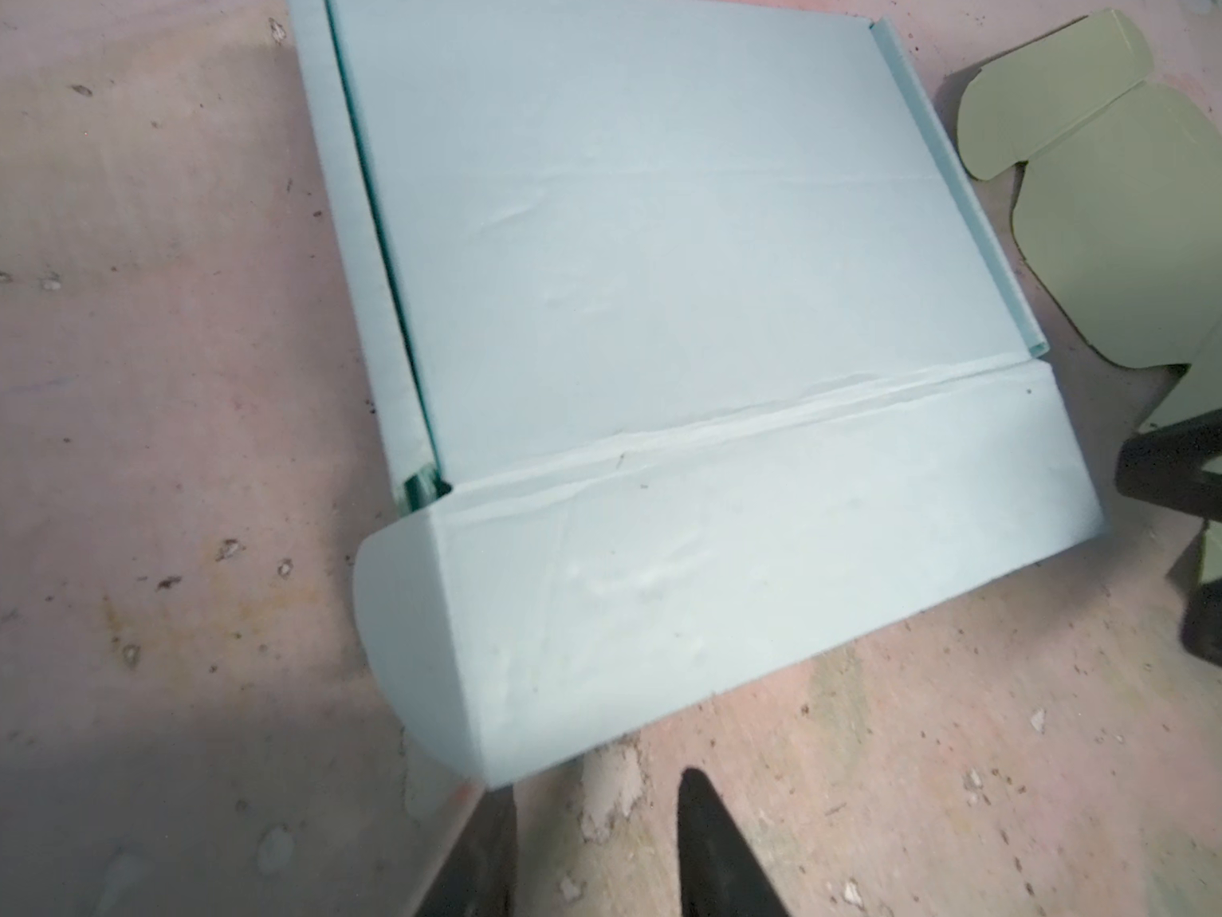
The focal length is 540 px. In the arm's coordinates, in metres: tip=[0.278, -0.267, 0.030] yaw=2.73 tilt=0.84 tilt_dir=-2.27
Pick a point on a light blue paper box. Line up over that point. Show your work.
Light blue paper box: at (728, 439)
Where the gripper would land: (558, 778)
Gap right in the image ~ 0.020 m
Gap up in the image ~ 0.057 m
Image right, in the arm's axes = (cos(yaw), sin(yaw)) = (cos(2.73), sin(2.73)) = (-0.916, 0.400)
Image up, in the arm's axes = (-sin(yaw), cos(yaw)) = (-0.400, -0.916)
Move = gap right * image right + gap up * image up = 0.020 * (-0.916, 0.400) + 0.057 * (-0.400, -0.916) = (-0.041, -0.044) m
Target = tip + move = (0.278, -0.267) + (-0.041, -0.044) = (0.237, -0.311) m
Length of the move = sqrt((-0.041)**2 + (-0.044)**2) = 0.060 m
Lined up already (within 0.02 m)? 0.060 >= 0.02, so no
